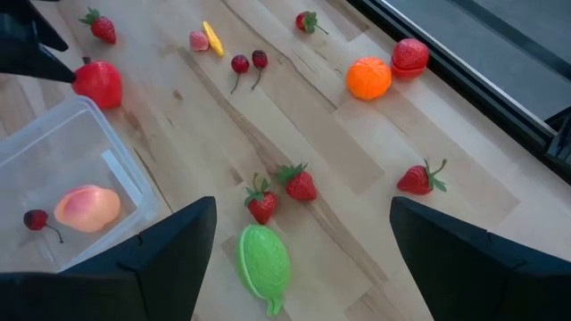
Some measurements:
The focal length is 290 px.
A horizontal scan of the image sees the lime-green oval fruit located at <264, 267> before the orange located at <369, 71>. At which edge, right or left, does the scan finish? right
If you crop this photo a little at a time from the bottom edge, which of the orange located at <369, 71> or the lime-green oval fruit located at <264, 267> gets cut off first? the lime-green oval fruit
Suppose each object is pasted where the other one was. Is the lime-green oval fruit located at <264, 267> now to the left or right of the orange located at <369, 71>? right
